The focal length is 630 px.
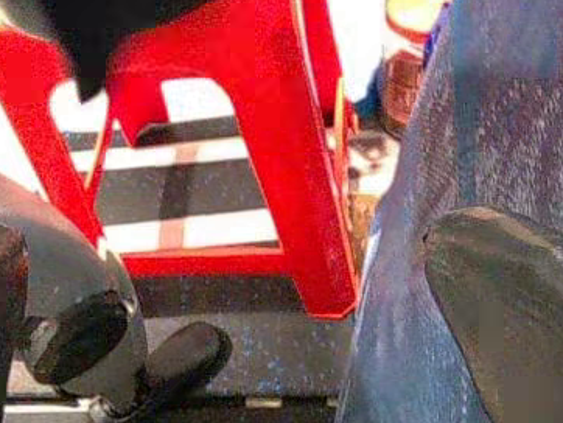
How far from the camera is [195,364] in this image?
0.744m

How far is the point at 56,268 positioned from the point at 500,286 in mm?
331

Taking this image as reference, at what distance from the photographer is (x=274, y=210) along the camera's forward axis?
597 mm

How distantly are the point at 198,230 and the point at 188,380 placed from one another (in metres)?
0.208

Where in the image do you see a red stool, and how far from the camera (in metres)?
[271,120], 0.498 metres

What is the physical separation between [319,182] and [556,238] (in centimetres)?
48.3

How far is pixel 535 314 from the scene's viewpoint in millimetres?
79

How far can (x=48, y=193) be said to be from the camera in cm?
64.4

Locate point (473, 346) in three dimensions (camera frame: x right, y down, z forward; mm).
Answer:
(27, 19, 93)

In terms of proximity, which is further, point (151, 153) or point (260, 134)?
point (151, 153)

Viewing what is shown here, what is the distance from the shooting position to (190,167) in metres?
0.897

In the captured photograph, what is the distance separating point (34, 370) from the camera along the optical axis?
40.0cm

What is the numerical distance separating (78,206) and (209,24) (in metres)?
0.330

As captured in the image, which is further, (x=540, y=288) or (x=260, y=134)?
(x=260, y=134)

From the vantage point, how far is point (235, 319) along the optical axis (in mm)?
795

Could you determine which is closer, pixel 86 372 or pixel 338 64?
pixel 86 372

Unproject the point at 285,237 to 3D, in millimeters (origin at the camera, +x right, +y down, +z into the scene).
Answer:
(3, 27, 649)

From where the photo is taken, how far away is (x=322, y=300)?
754mm
